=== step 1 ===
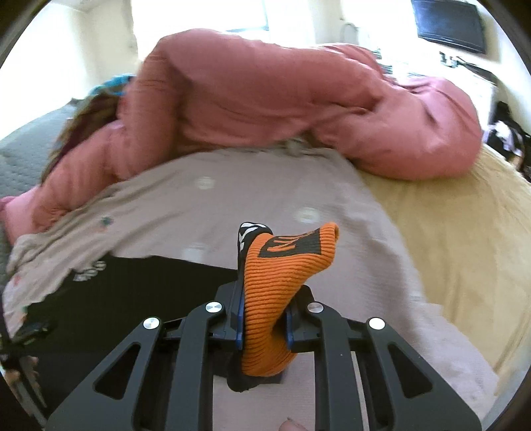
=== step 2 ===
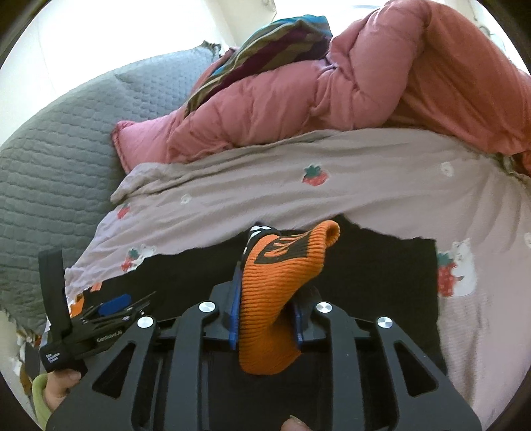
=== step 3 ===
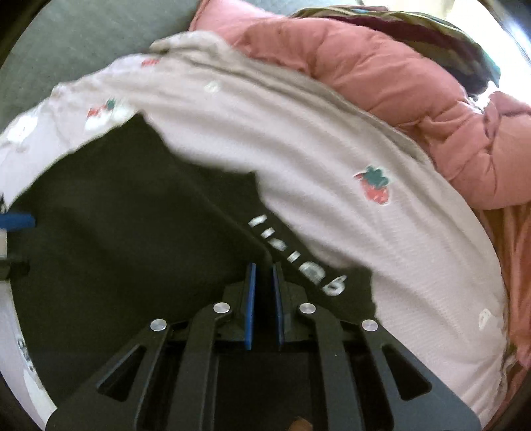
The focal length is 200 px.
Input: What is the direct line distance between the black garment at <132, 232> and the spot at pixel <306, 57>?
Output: roughly 37.8 centimetres
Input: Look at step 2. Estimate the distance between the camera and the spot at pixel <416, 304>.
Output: I'd say 16.7 centimetres.
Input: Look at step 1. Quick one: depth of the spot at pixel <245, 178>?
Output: Maybe 41.4 centimetres.
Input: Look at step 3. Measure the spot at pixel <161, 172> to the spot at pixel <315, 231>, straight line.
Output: 14.4 centimetres or so.
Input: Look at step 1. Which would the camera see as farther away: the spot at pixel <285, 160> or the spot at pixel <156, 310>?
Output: The spot at pixel <285, 160> sits farther back.
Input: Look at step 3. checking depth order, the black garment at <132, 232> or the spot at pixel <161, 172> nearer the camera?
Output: Going with the black garment at <132, 232>.
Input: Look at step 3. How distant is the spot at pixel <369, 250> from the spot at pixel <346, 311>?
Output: approx 6.3 centimetres
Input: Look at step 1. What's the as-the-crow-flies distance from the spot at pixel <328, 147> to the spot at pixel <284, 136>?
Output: I get 10.2 centimetres.
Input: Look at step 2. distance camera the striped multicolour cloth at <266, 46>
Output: Around 39.7 centimetres.
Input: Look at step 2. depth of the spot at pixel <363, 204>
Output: Approximately 29.0 centimetres.
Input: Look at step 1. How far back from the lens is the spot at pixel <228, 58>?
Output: Close to 27.6 centimetres.
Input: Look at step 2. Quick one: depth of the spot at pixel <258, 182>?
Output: Depth: 42.6 centimetres.
